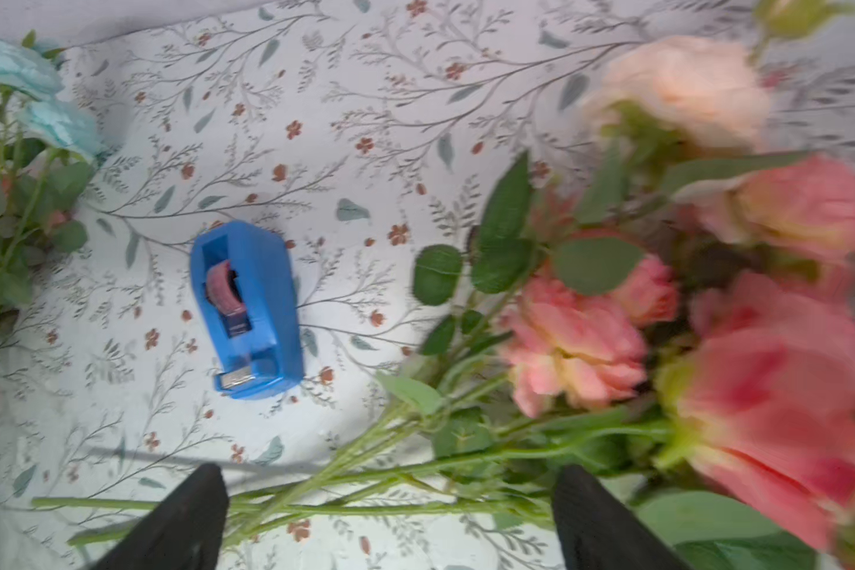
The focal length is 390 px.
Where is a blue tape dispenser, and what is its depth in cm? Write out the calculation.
Location: (241, 279)
Edge pixels: (229, 223), (268, 396)
Span in the image = √((268 - 229)² + (396 - 223)²) = 177 px
Real span ≈ 11.9 cm
Depth = focal length · real span / span in the image = 390 · 11.9 / 177 = 26.2 cm
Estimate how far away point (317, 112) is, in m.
0.349
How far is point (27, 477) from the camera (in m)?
0.353
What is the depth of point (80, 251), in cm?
40.3
